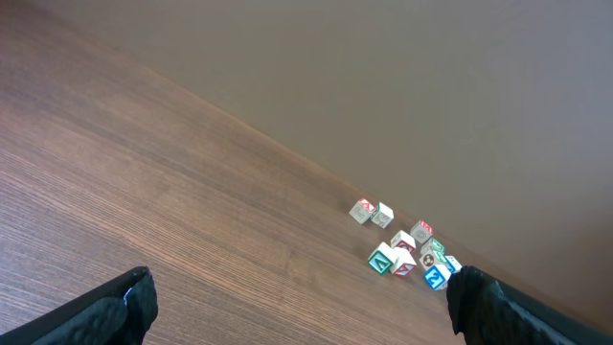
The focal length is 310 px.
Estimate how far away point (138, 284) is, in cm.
8.7
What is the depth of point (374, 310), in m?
0.379
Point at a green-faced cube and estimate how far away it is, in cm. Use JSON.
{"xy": [433, 244], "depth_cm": 56.6}
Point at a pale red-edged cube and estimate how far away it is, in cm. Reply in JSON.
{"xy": [403, 241], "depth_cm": 51.2}
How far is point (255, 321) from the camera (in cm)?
28.1
